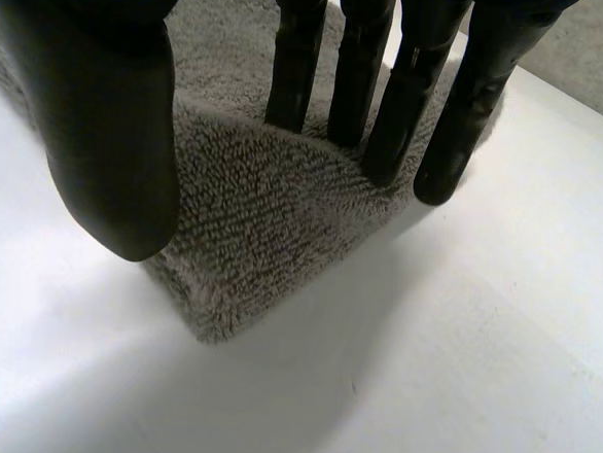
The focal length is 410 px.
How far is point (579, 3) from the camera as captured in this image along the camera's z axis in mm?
557

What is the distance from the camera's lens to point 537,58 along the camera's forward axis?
61.0cm

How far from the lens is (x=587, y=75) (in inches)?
22.77

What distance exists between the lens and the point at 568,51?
58.3 cm

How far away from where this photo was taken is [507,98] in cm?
51.9

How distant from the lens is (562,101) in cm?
55.2

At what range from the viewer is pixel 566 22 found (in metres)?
0.57
